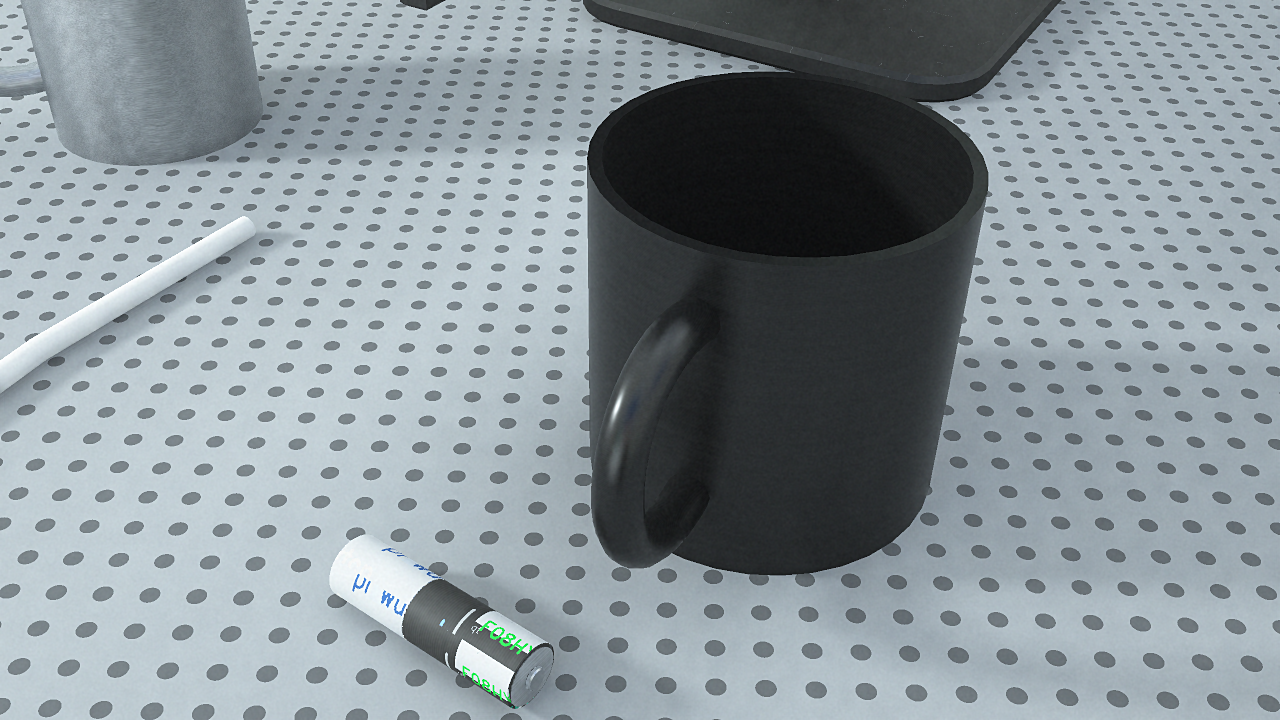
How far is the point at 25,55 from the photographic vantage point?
50.1 centimetres

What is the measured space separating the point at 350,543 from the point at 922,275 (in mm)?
130

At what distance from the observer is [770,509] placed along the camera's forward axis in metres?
0.28

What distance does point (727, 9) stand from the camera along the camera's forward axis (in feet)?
1.71

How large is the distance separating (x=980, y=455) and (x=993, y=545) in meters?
0.03

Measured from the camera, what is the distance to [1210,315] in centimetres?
37.6

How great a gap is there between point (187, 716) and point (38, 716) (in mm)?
29

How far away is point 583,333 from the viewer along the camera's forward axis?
365 mm

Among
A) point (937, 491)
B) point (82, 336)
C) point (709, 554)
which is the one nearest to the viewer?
point (709, 554)

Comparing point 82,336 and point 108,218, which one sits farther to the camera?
point 108,218

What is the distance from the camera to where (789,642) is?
279 millimetres

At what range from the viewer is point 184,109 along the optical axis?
16.90 inches

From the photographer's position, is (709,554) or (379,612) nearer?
(379,612)

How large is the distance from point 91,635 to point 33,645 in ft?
0.04

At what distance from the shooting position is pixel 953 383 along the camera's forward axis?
1.147 ft

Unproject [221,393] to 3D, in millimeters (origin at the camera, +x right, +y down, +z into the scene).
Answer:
(-107, 9, 342)

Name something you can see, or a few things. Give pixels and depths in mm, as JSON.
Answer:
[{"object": "mug", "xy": [777, 340], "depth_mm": 255}]

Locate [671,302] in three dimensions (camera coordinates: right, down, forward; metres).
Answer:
(0.006, -0.011, 0.259)
